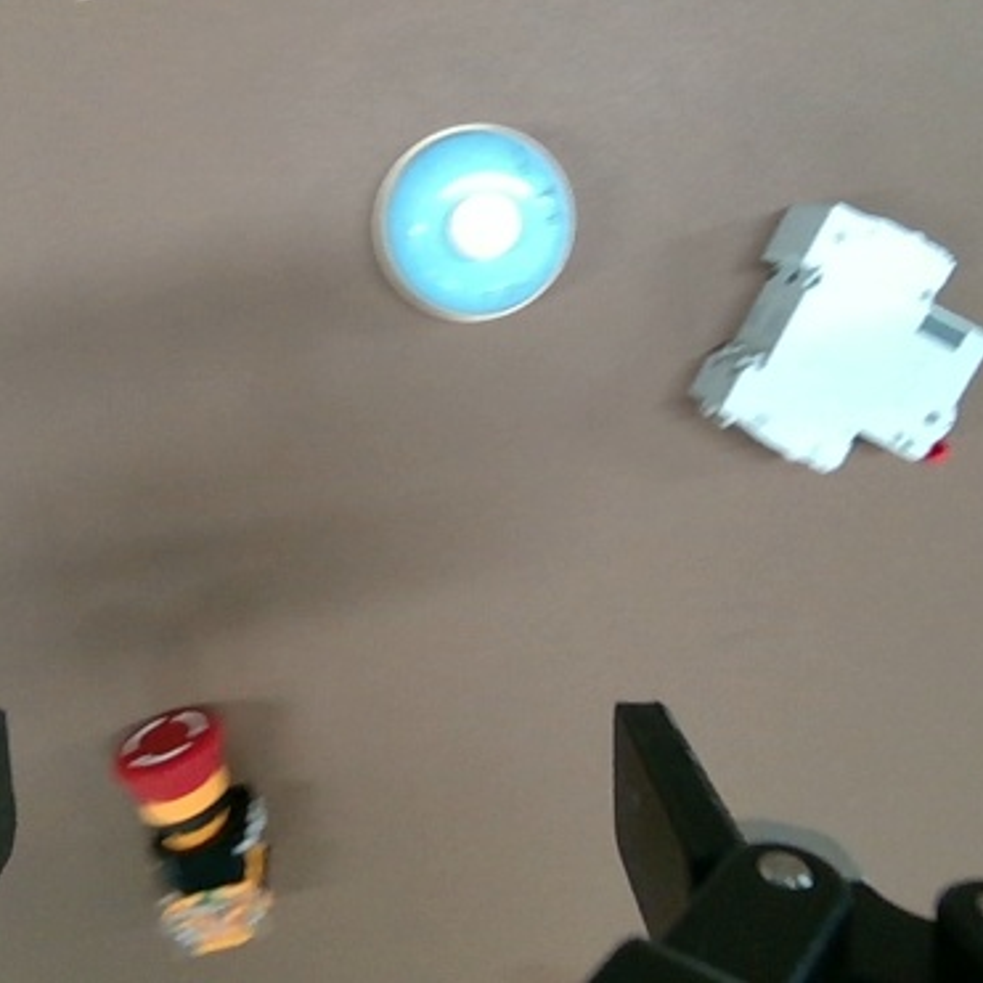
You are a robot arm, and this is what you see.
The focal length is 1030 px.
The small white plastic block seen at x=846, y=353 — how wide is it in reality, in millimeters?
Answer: around 68 mm
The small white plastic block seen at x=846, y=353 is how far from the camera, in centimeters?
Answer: around 31.9 cm
